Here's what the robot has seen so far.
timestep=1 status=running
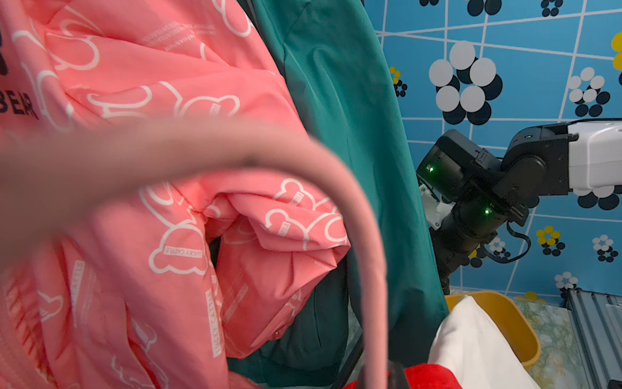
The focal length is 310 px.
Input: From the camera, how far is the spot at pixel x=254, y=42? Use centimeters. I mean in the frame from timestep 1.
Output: 21.1 centimetres
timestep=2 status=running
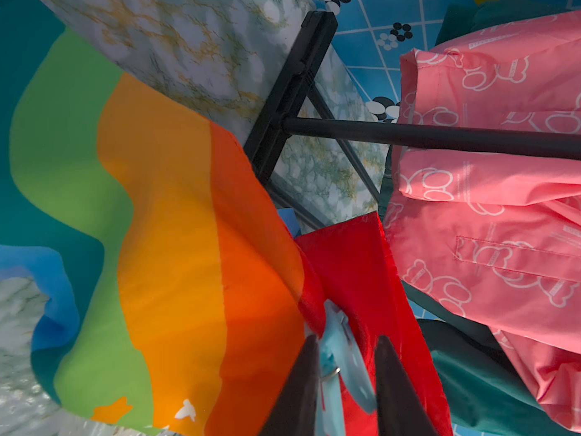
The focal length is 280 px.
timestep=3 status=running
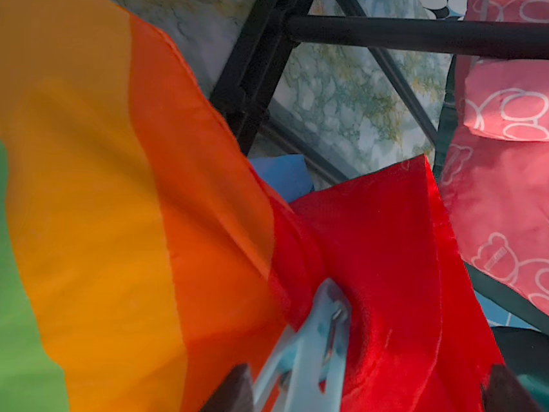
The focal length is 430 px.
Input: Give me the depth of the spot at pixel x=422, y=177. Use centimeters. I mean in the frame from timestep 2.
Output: 22.9 centimetres
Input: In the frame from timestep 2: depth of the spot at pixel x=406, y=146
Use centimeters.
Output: 27.4 centimetres
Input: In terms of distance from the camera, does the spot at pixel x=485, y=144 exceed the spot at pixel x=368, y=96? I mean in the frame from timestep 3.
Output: no
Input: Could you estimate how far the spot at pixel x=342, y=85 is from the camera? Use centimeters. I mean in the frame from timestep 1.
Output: 25.4 centimetres
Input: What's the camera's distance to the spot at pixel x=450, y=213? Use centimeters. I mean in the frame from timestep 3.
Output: 30.2 centimetres
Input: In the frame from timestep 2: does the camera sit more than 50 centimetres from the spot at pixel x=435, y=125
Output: no
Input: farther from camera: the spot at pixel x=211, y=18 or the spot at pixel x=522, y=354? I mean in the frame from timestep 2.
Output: the spot at pixel x=211, y=18
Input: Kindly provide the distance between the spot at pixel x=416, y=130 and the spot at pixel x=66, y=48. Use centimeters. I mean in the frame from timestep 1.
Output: 57.7 centimetres
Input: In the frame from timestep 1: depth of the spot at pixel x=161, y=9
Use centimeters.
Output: 19.2 centimetres
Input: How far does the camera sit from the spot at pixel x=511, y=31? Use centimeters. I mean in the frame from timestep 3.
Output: 23.0 centimetres
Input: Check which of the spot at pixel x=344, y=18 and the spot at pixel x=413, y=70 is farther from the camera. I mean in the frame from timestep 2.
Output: the spot at pixel x=344, y=18
